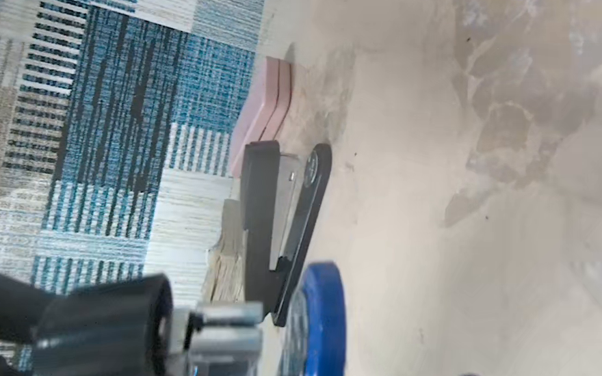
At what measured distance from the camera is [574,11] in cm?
15.2

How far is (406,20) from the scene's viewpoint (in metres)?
0.28

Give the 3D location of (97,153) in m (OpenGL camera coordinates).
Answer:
(-0.299, 0.055, -0.764)

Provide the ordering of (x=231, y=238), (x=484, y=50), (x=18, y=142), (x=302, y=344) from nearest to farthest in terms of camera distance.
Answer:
(x=302, y=344), (x=484, y=50), (x=231, y=238), (x=18, y=142)

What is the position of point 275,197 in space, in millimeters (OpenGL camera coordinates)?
(-16, -6, -373)

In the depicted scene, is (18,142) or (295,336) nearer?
(295,336)

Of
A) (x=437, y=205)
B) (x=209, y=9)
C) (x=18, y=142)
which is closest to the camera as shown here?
(x=437, y=205)

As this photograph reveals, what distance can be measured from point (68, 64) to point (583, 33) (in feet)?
2.47

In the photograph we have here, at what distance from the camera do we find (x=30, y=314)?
139 mm

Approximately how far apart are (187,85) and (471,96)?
0.66 metres

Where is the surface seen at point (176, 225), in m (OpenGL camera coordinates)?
(-0.191, -0.052, -0.804)

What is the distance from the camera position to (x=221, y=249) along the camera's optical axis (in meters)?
0.58

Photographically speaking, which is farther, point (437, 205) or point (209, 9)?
point (209, 9)

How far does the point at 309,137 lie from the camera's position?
0.43 meters

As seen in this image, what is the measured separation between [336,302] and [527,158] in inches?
3.98

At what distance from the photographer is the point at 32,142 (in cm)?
73.9

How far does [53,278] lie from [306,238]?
1.712 ft

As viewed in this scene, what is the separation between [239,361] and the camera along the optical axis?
125mm

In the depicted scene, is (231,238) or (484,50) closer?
(484,50)

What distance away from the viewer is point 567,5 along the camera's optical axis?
15.6cm

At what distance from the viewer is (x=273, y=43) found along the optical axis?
2.045 feet

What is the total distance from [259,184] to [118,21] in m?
0.53

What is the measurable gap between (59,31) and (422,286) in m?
0.71
